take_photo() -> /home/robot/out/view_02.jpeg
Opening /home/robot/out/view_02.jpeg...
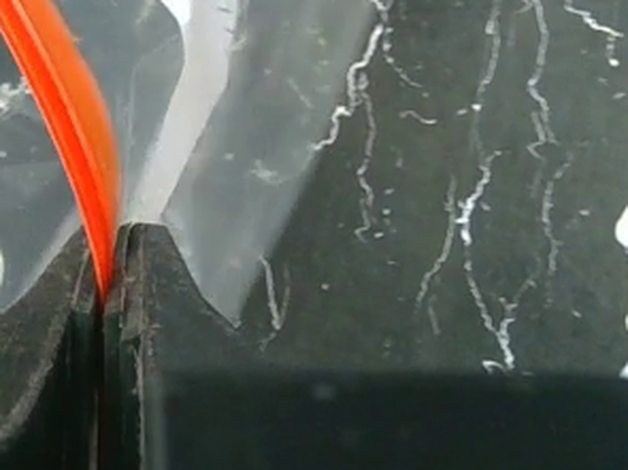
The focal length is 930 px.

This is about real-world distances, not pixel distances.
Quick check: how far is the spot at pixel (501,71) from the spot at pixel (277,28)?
roughly 9.1 cm

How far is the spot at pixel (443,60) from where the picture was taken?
roughly 34.9 cm

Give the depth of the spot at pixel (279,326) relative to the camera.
roughly 37.2 cm

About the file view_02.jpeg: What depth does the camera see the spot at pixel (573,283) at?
roughly 32.4 cm

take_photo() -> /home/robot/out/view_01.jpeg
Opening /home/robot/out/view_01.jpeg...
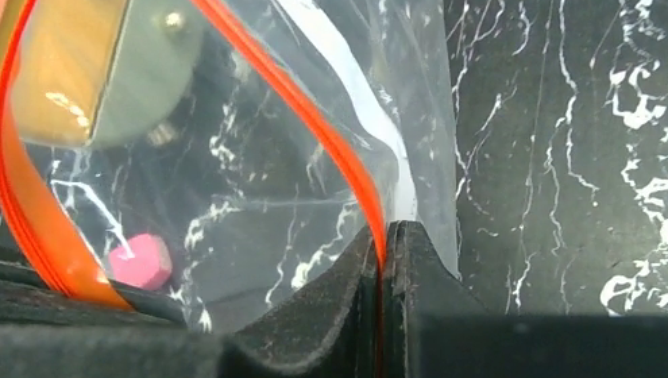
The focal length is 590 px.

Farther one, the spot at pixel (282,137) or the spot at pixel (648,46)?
the spot at pixel (282,137)

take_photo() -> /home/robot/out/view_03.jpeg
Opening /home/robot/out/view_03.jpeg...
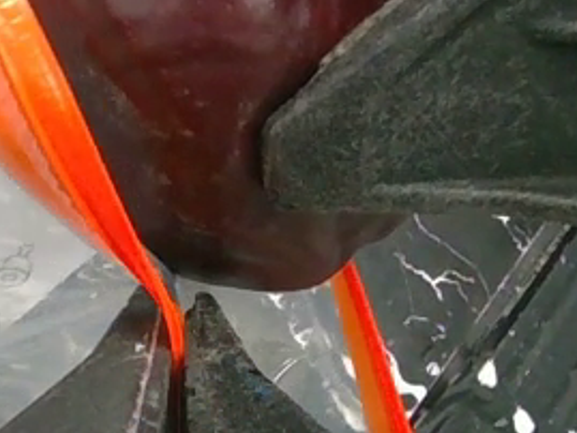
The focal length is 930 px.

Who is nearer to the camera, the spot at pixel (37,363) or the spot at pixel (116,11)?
the spot at pixel (116,11)

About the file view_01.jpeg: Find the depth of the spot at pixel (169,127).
roughly 48.9 cm

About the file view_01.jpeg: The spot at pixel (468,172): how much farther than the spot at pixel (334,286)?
roughly 28.5 cm

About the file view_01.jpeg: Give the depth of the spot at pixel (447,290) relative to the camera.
roughly 9.5 cm

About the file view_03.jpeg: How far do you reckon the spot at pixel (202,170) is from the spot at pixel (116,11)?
roughly 2.2 cm

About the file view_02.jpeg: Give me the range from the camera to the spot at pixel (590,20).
roughly 32.7 cm

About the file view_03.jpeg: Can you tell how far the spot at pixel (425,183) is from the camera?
roughly 11.4 cm

